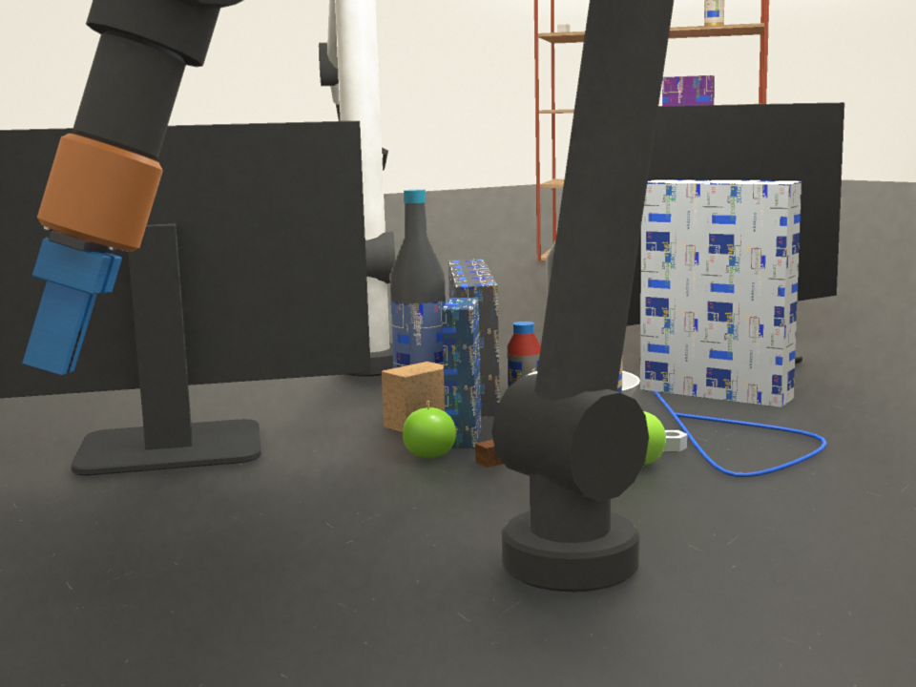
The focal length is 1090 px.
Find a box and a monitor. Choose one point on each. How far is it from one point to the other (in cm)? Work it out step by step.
Box: at (410, 391), depth ≈ 139.6 cm
Monitor: at (201, 283), depth ≈ 132.9 cm
Offset in the image plane ≈ 28.4 cm
Depth offset = 139.6 - 132.9 = 6.7 cm
Total distance = √(offset in the image plane² + depth offset²) = √(28.4² + 6.7²) = 29.2 cm
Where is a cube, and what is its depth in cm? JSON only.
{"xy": [487, 454], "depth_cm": 125.4}
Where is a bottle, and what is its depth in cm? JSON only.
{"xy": [522, 351], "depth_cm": 154.9}
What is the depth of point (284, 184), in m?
1.33
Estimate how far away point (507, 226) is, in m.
4.14
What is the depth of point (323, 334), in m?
1.37
